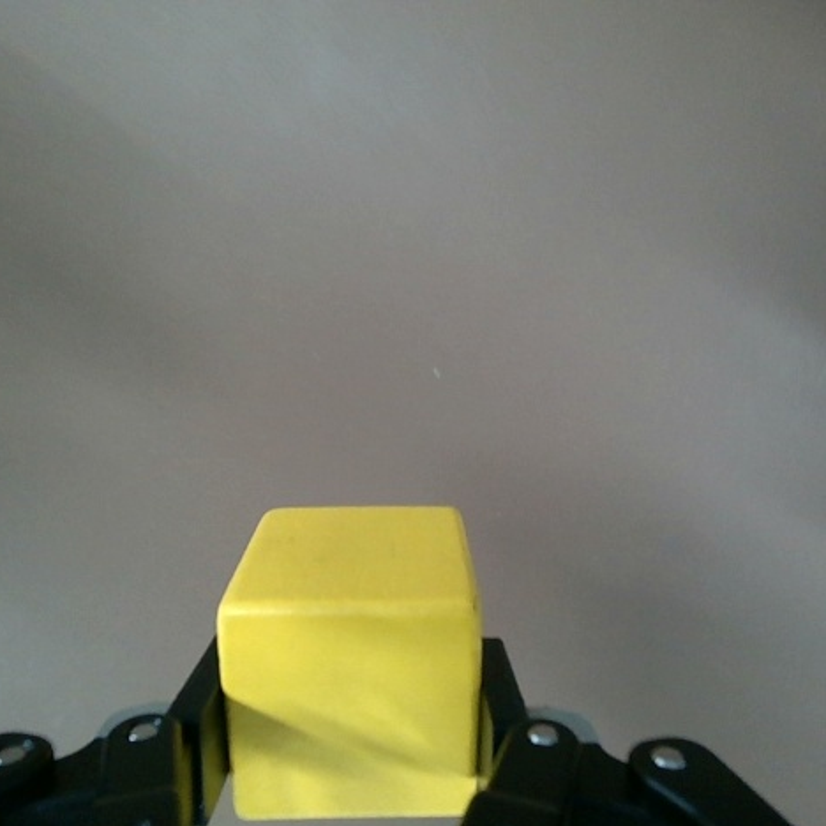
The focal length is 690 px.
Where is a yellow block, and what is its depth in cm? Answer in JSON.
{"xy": [346, 618], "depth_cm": 12.9}
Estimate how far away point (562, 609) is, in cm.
46.5
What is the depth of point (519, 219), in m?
0.409
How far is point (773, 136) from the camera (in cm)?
38.4
